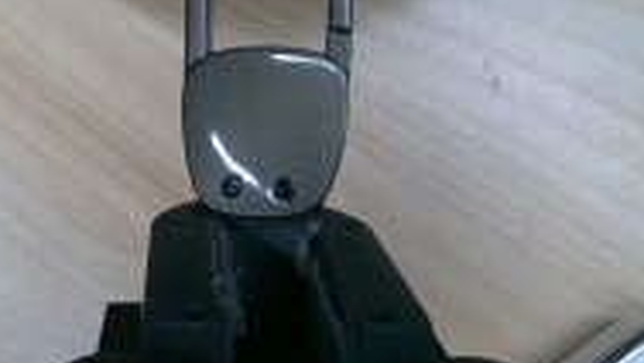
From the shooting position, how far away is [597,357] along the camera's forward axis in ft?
0.59

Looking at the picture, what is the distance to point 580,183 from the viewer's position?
18.8cm

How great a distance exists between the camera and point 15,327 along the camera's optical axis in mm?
166

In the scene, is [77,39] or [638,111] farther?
[638,111]

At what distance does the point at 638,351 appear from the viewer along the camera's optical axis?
175 mm

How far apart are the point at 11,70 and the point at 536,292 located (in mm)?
135

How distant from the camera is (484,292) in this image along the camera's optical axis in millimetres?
184

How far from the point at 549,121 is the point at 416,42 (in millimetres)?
37

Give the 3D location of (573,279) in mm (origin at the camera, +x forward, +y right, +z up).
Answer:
(187, 58, -24)

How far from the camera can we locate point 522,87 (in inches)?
7.37

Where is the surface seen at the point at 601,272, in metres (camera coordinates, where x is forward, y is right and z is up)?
(0.188, 0.065, -0.022)

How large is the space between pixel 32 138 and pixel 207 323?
11.1cm

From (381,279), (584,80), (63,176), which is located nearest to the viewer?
(381,279)

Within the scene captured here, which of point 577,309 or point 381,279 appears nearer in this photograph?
point 381,279

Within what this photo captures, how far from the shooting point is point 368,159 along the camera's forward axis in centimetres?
18.1

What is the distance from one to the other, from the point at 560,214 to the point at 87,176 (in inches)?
4.40

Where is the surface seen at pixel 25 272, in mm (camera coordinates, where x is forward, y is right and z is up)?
(167, -70, -21)

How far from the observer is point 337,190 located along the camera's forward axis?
17.9cm

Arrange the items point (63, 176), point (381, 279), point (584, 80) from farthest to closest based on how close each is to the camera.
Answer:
1. point (584, 80)
2. point (63, 176)
3. point (381, 279)

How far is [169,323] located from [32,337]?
0.11m

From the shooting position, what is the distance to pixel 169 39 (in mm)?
175
